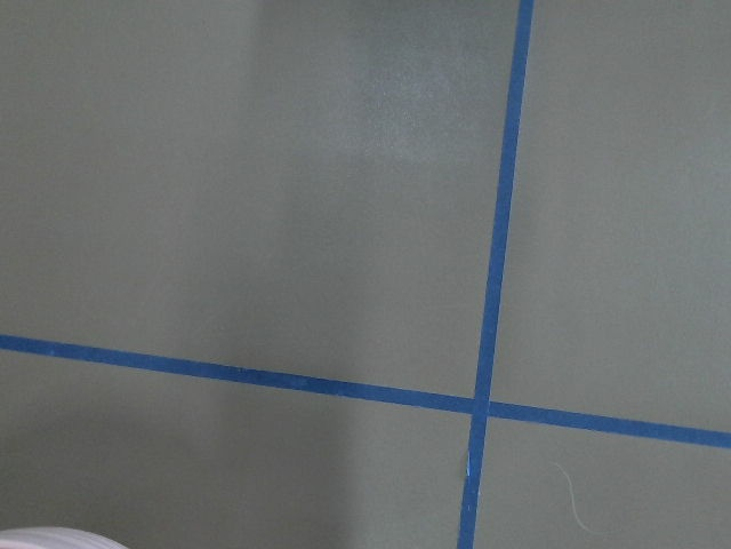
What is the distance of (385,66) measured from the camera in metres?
0.376

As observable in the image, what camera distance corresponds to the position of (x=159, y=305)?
359 mm

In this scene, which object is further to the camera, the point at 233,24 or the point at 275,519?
the point at 233,24

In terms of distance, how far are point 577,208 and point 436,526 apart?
23.2cm

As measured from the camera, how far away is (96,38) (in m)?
0.383

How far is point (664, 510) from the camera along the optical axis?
34.1cm

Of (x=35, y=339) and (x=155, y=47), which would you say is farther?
(x=155, y=47)

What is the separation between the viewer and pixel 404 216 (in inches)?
14.37

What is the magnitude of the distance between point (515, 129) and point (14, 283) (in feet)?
1.191

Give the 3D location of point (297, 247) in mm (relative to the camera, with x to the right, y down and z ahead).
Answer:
(-48, -17, 363)

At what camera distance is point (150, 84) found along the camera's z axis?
0.377 metres

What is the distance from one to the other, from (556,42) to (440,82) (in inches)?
3.49

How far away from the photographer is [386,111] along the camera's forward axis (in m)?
0.373

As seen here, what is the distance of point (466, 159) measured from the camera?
36.9cm

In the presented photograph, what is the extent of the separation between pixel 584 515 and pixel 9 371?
0.393 metres

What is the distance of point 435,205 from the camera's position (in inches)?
14.39

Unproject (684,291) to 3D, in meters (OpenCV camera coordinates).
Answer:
(0.215, 0.012, 0.358)

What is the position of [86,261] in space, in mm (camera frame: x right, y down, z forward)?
(-193, -8, 363)

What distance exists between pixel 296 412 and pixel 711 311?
287 mm

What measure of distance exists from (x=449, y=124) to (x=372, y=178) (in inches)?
2.63

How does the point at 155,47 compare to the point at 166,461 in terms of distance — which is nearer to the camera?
the point at 166,461
